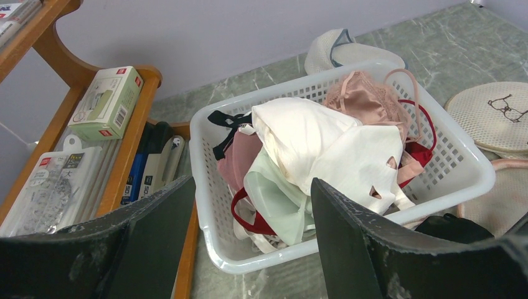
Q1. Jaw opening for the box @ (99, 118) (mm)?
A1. ~68 mm

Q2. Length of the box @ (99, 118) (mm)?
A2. ~117 mm

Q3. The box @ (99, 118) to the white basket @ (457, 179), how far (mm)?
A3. ~458 mm

